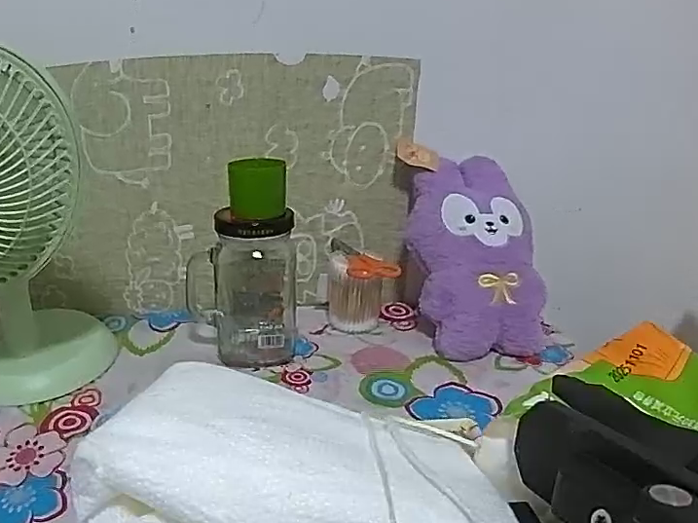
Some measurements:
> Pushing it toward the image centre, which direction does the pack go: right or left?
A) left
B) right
A
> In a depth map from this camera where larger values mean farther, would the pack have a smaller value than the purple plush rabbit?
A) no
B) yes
B
